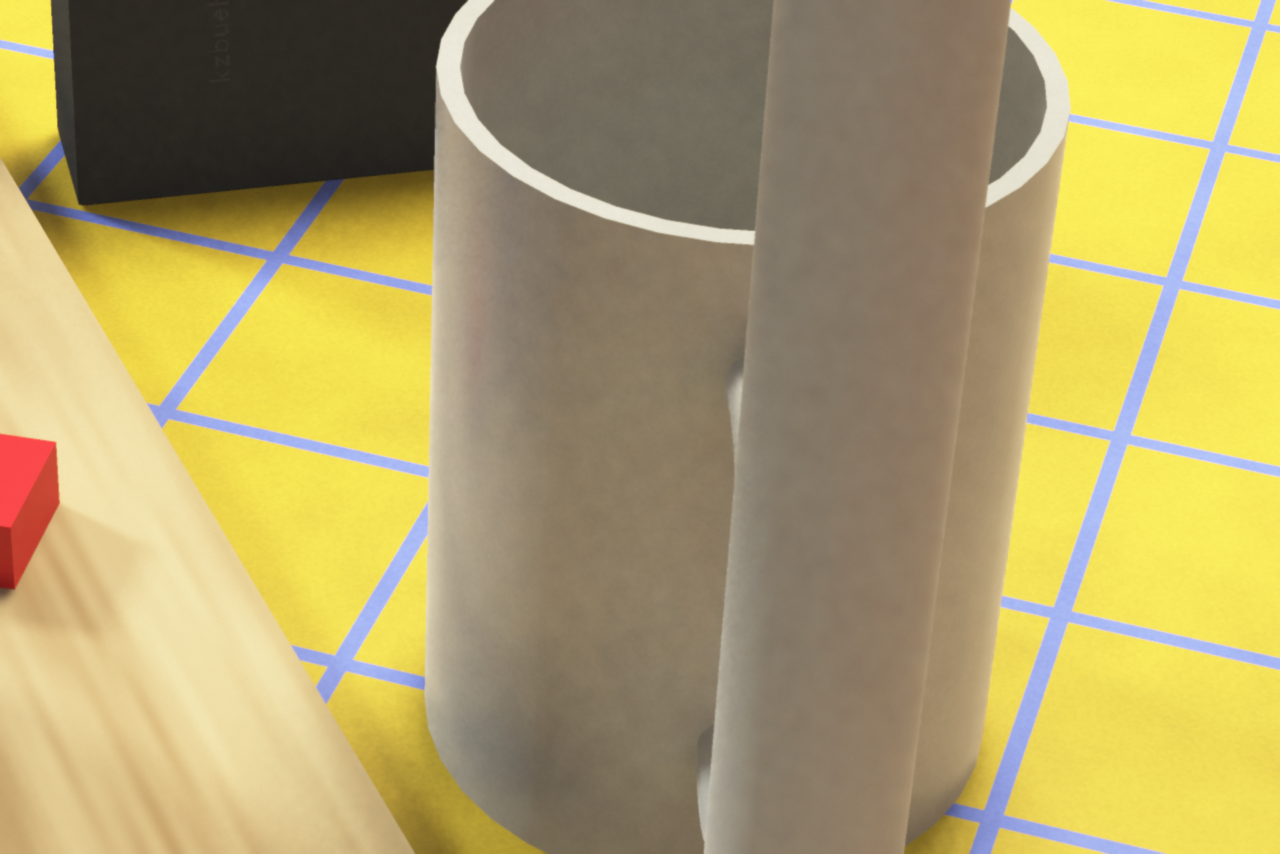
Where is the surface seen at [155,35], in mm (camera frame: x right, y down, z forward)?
(-83, -67, 602)

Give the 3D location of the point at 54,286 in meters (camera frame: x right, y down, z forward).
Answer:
(-0.095, -0.023, 0.573)

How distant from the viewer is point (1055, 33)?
2.254 feet

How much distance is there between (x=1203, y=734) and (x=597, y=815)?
9.6 centimetres

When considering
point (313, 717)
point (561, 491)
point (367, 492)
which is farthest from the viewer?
point (367, 492)

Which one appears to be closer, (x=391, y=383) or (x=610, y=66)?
(x=610, y=66)

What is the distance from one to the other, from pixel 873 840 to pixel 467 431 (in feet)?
0.465

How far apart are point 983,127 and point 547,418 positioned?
16.3 cm

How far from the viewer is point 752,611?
1.055 feet

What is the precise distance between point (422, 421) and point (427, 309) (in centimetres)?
3.3

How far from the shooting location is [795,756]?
0.327m

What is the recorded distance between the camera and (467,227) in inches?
17.60

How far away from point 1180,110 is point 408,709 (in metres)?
0.228

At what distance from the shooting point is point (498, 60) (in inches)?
18.74

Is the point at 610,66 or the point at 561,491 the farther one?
the point at 610,66

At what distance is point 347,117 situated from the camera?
2.041 feet

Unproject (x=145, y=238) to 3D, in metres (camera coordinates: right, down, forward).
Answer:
(-0.086, -0.033, 0.611)

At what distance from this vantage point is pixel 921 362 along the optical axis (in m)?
0.302

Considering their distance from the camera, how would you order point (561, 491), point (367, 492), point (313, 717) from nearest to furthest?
point (561, 491)
point (313, 717)
point (367, 492)

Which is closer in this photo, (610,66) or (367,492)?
(610,66)

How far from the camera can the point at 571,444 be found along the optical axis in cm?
44.8

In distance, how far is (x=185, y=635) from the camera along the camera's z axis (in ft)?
1.647

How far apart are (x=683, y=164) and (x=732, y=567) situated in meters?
0.192
